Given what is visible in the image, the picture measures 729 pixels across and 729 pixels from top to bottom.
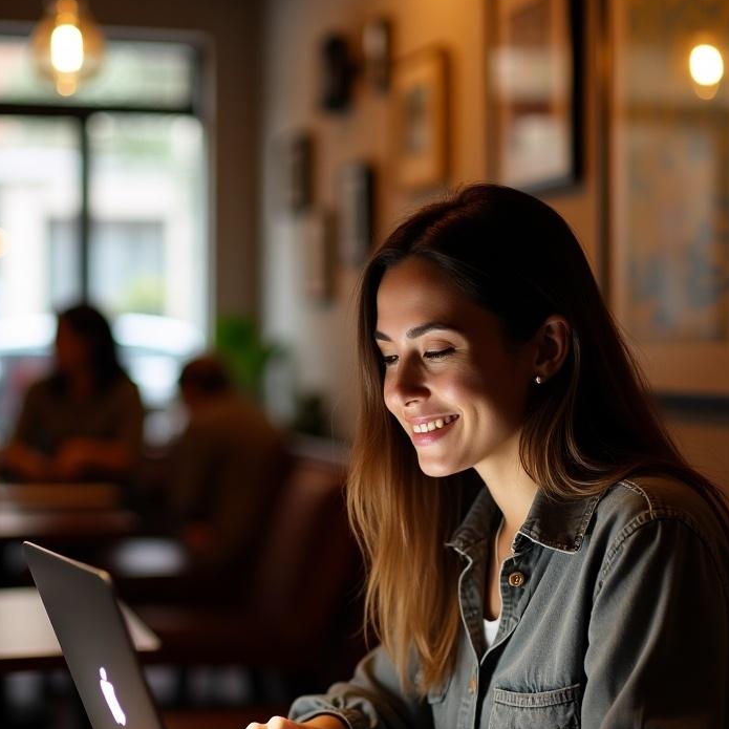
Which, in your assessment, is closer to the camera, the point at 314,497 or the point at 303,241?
the point at 314,497

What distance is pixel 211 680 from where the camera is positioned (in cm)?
566

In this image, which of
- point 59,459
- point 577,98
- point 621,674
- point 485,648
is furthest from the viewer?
point 59,459

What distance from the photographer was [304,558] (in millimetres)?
3764

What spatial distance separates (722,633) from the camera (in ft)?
4.52

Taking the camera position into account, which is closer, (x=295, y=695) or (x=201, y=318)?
(x=295, y=695)

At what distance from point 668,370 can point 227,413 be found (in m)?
2.13

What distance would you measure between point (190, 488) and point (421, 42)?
5.49 feet

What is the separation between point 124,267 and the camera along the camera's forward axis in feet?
23.9

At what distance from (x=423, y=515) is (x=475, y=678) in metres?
0.26

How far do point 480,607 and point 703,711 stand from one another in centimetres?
45

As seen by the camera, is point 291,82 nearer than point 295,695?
No

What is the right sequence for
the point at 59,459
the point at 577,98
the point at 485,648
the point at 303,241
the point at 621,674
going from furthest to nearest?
the point at 303,241
the point at 59,459
the point at 577,98
the point at 485,648
the point at 621,674

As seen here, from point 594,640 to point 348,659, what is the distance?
2177 millimetres

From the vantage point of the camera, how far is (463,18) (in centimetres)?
437

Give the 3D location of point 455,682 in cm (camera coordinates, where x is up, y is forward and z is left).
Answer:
(-40, 176, -11)

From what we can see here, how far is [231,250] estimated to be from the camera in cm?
725

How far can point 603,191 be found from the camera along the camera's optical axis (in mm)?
3307

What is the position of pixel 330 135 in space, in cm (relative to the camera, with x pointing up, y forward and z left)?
(94, 590, 14)

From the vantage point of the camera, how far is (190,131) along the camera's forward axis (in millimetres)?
7323

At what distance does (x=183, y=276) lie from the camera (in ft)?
24.2

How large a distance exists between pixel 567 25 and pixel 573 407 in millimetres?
2039

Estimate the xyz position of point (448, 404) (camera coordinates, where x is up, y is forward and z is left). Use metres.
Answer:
(-0.05, 1.67, -0.10)
